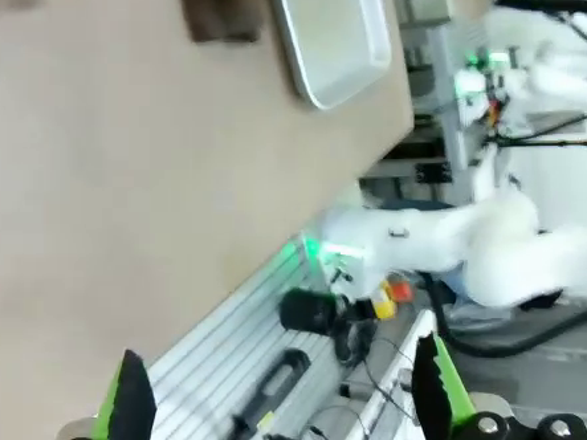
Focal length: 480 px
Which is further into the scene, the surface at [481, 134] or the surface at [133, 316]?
the surface at [481, 134]
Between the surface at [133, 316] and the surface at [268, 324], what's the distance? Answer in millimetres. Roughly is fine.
435 mm
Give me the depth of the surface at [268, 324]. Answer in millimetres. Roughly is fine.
818 mm
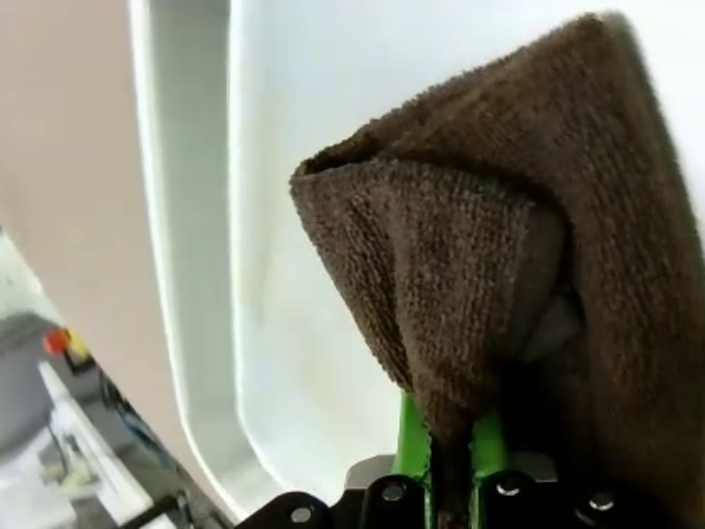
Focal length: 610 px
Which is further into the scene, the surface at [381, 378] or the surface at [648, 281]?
the surface at [381, 378]
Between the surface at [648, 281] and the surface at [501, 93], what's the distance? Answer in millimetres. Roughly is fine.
42 mm
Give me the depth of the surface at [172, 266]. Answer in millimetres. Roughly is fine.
223 mm
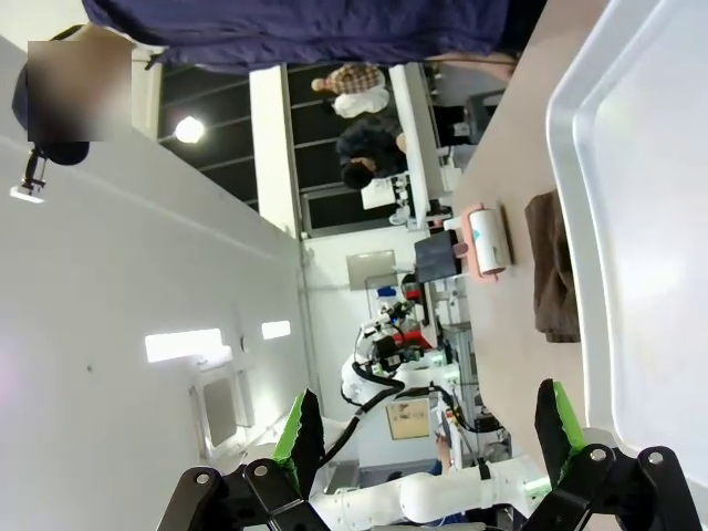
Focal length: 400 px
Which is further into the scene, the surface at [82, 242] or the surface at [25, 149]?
the surface at [82, 242]
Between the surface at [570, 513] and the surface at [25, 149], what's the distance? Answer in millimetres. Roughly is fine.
2174 mm
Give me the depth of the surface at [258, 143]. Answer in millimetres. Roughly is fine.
6469 mm
